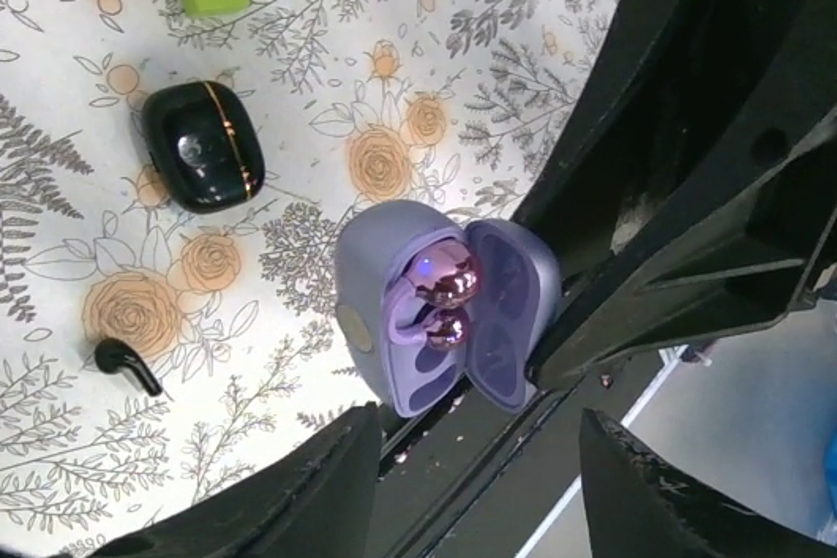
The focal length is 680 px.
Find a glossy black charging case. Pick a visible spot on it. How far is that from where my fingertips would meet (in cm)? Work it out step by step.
Where the fingertips would meet: pixel (476, 421), depth ≈ 14.9 cm
Glossy black charging case: pixel (201, 138), depth ≈ 28.0 cm
Forward = object depth − fingertip depth = 28.0 − 14.9 = 13.1 cm
Right of the fingertips ≈ -11.6 cm
Down from the fingertips ≈ -10.1 cm
Total distance = √(forward² + right² + down²) = √(13.1² + (-11.6)² + (-10.1)²) = 20.2 cm
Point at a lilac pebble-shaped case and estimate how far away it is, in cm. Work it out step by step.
Position in the image: (411, 372)
Edge pixels: (337, 309), (555, 309)
Size in pixels = 555 − 337 = 218 px
Actual size ≈ 5.6 cm
Distance = focal length × actual size ÷ size in pixels = 680 × 5.6 ÷ 218 = 17.5 cm
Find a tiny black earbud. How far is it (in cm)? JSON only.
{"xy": [117, 359], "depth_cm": 27.3}
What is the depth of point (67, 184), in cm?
26.9
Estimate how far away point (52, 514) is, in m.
0.27
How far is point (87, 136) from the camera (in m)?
0.27
